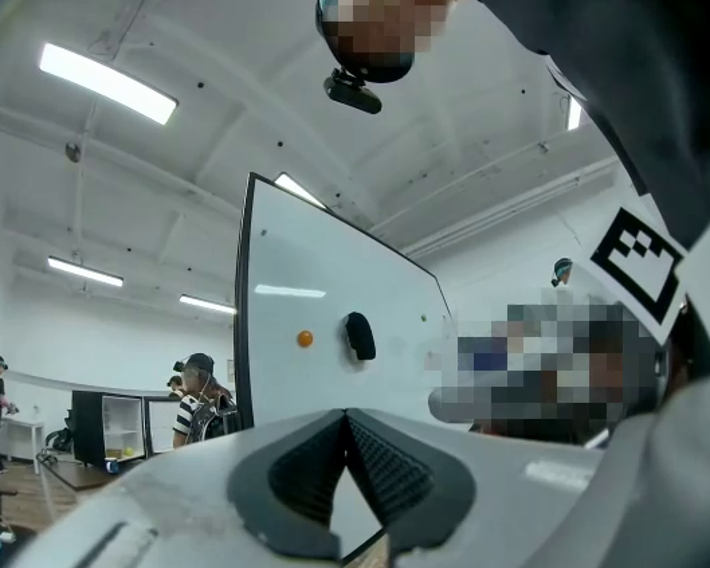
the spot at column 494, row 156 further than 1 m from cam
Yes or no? Yes
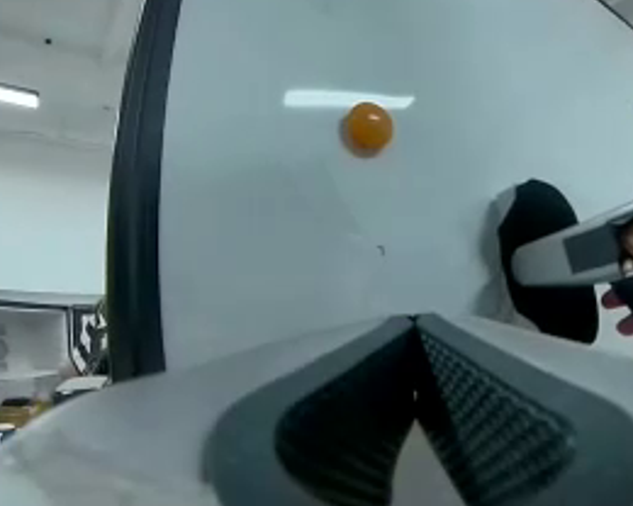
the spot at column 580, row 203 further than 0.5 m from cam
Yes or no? No
